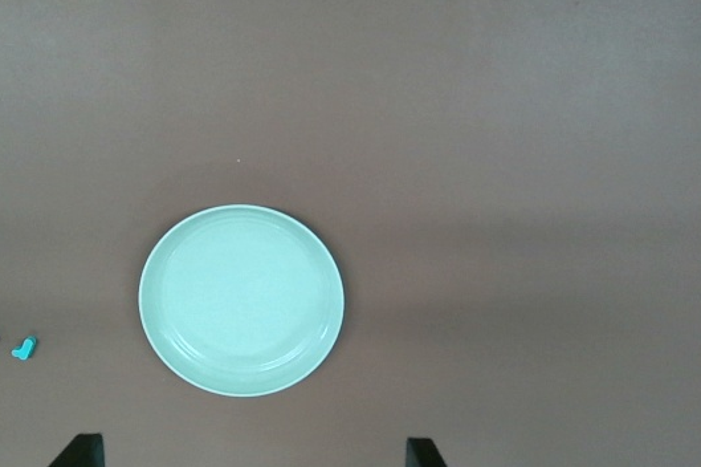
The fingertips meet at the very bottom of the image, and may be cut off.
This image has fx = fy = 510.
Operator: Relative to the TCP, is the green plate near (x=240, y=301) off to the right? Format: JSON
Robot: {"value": false}
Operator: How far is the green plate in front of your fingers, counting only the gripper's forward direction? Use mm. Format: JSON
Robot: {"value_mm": 354}
